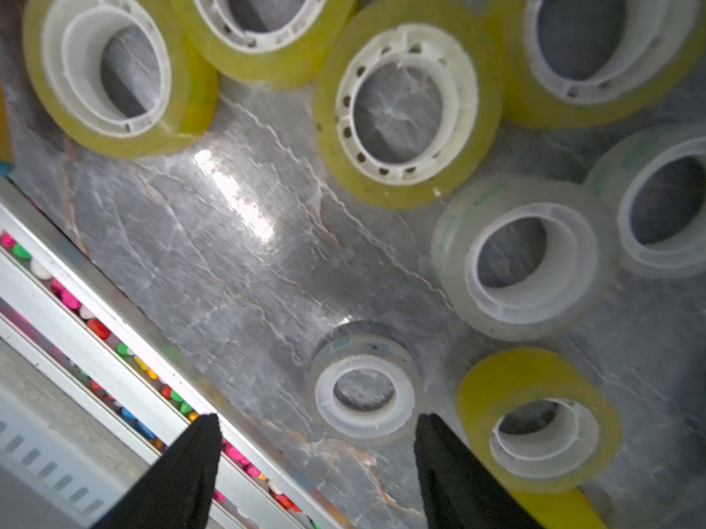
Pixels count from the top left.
* **the tape roll at (425, 34) sideways correction:** 2.6cm to the right.
* **gripper approach distance the tape roll at (425, 34):** 2.7cm.
* **vertical error from the gripper's centerline to the tape roll at (425, 34), wrist view:** 10.1cm up.
